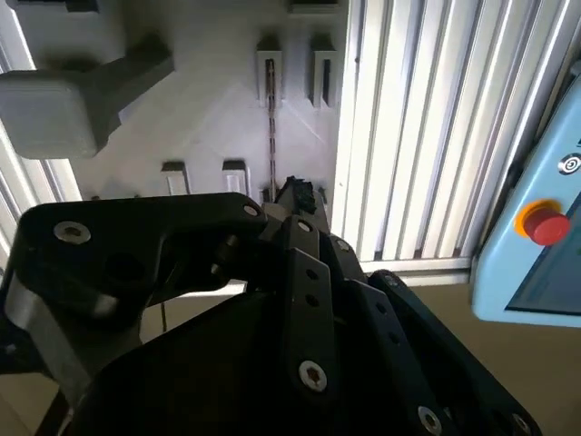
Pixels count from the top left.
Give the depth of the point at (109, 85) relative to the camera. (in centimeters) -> 14.6 cm
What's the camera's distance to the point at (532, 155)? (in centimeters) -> 27.7 cm
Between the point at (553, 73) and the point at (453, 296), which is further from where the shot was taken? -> the point at (453, 296)
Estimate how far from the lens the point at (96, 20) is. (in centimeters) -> 22.6 cm
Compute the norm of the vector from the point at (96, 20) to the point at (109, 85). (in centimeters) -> 11.7 cm
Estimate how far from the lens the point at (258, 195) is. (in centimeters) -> 29.8 cm
